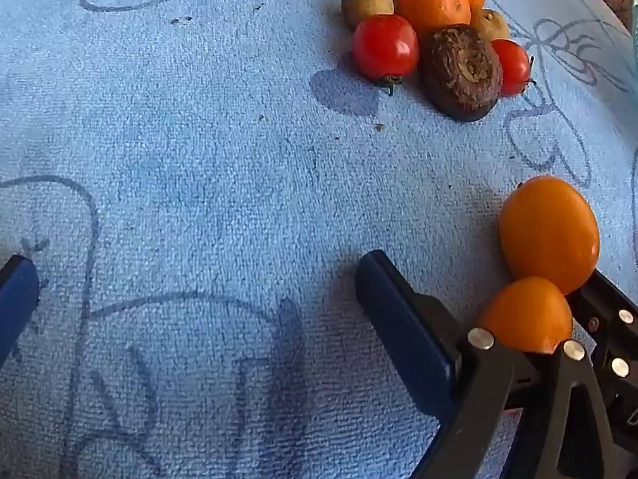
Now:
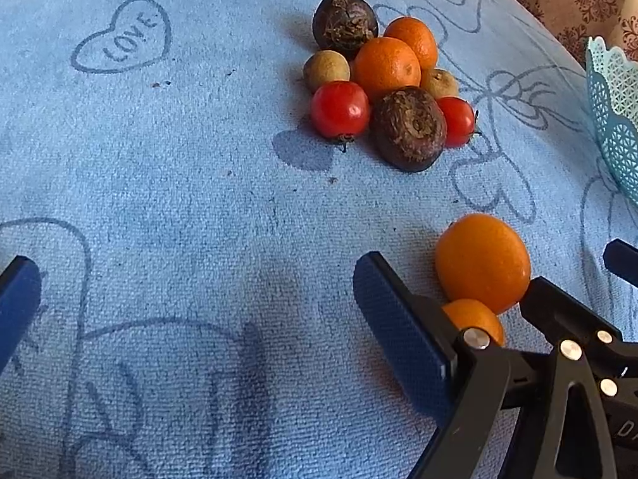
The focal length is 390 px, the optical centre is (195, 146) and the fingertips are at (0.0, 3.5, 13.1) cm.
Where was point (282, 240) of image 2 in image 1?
[324, 198]
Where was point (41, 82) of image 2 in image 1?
[46, 24]
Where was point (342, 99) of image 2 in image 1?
[389, 34]
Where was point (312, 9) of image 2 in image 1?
out of view
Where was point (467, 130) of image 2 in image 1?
[522, 78]
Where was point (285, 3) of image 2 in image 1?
out of view
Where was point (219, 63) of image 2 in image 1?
out of view
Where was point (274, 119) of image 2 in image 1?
[311, 57]
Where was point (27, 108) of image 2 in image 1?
[30, 53]
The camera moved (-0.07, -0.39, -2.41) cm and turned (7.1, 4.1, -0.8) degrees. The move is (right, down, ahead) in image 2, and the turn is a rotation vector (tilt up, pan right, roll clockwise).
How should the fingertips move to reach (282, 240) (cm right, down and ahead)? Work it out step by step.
Same point in image 1: (324, 198)
Lens distortion: too large to triangulate
Estimated depth ≈ 14.5 cm
Right of the camera ≈ 3.4 cm
Down from the camera ≈ 3.6 cm
From the fingertips = (right, down, depth) − fingertips = (3.4, 3.6, 14.5) − (0.0, 3.5, 13.1) = (3.4, 0.1, 1.4) cm
Is that point where the fingertips would close? maybe
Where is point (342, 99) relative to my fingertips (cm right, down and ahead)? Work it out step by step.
Same point in image 1: (389, 34)
Lens distortion: too large to triangulate
Estimated depth ≈ 17.0 cm
Right of the camera ≈ 6.8 cm
Down from the camera ≈ -2.2 cm
From the fingertips = (right, down, depth) − fingertips = (6.8, -2.2, 17.0) − (0.0, 3.5, 13.1) = (6.8, -5.7, 3.9) cm
Is that point where the fingertips would close? no
